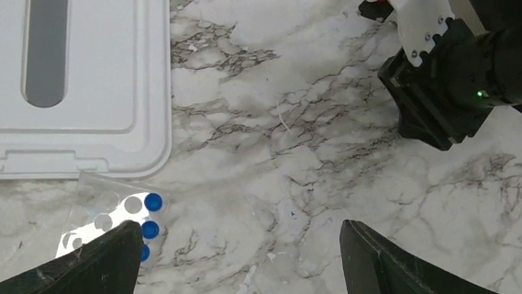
> Suppose the picture is rotated 270 degrees clockwise. Is the lid then in the top or bottom half?
bottom
> If the lid were pushed straight toward the blue cap at (x=154, y=201), which way would it move from the camera's view, right or left?
right
> Suppose the gripper picks items starting from the bottom of the frame and working up. Which of the lid or the blue cap at (x=154, y=201) does it pick second?
the lid
> With y measured upward from the image's bottom edge, which of the lid or the blue cap at (x=154, y=201) comes first when sorting by y descending?
the lid
